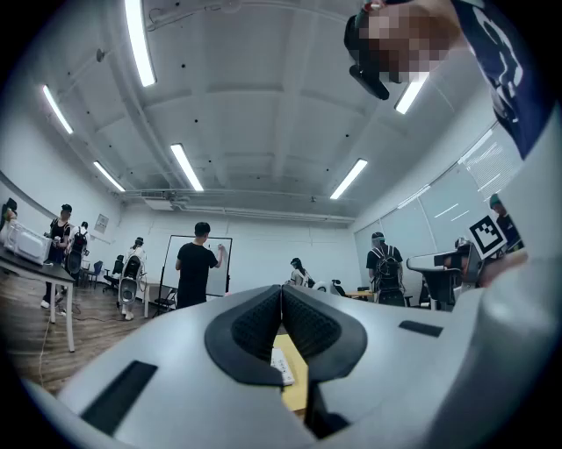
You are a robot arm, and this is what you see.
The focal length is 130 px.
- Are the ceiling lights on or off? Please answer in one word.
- On
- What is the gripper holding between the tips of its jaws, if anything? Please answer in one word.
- Nothing
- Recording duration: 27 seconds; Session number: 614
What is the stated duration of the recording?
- 27 seconds
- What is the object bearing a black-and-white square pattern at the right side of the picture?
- A fiducial marker
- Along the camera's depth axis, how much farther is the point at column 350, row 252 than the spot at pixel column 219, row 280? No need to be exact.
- 217 centimetres.
